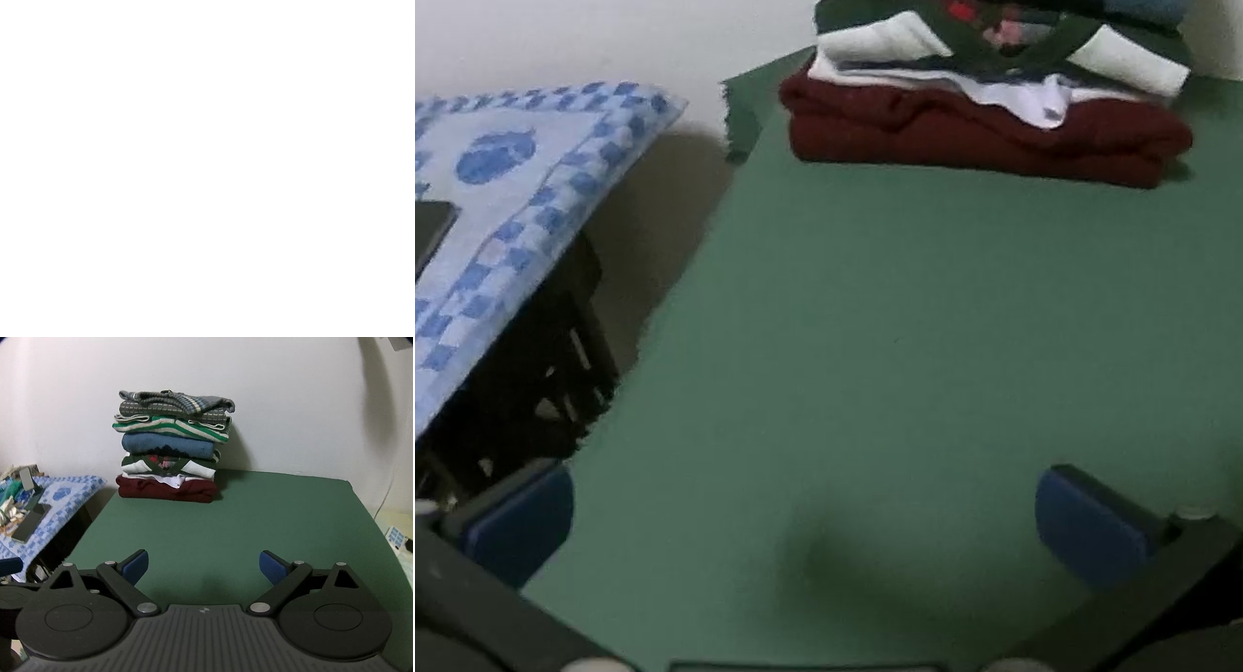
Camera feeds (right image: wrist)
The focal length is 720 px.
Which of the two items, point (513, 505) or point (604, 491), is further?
point (604, 491)

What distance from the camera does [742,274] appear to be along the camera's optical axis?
39.4cm

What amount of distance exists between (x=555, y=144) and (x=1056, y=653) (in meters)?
0.55

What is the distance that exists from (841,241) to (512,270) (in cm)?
21.0

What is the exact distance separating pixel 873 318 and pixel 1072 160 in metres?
0.18

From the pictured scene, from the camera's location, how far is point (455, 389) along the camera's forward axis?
14.28 inches

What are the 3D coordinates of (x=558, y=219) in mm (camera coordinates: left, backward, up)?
(186, -467, 79)

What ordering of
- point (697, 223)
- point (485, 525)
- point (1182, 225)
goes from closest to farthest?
point (485, 525) < point (1182, 225) < point (697, 223)

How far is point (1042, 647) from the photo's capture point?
0.07 metres

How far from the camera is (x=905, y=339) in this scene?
1.166 ft

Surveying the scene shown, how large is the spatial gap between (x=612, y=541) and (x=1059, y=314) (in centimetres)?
24.4

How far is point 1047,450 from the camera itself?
30.5 cm

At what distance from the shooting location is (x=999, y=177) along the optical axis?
1.467ft

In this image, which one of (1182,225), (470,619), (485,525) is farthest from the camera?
(1182,225)

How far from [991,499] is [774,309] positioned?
0.15m

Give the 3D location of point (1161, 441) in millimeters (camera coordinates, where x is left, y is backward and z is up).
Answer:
(-152, -302, -50)

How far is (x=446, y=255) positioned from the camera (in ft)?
1.44

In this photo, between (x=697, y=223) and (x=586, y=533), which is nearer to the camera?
(x=586, y=533)

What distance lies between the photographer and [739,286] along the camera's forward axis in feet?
1.28

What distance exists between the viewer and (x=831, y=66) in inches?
17.01

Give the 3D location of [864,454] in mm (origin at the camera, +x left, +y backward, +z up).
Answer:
(-16, -311, -52)

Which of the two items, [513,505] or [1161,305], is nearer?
[513,505]

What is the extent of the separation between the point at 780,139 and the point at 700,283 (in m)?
0.15
